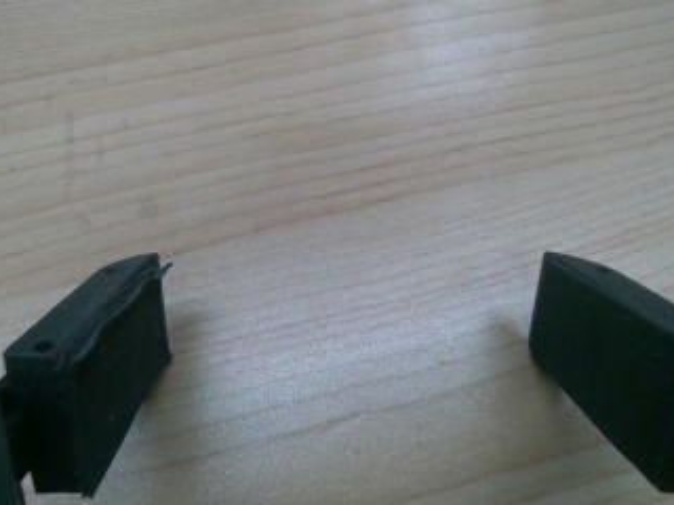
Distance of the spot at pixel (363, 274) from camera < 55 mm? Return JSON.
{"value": false}
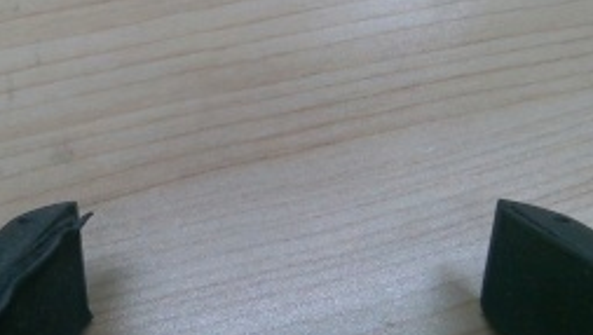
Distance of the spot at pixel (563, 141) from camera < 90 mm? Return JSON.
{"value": false}
